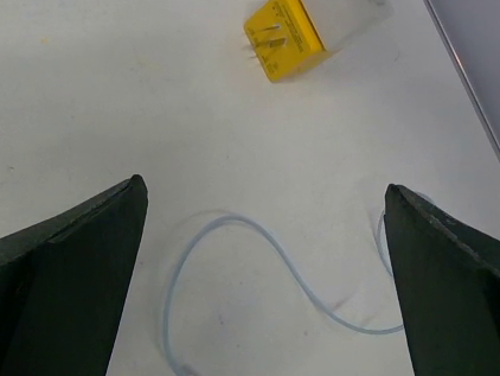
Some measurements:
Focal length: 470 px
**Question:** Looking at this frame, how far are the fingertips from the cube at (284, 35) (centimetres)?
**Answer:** 26.2

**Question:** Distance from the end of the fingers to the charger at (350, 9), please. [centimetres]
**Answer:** 24.4

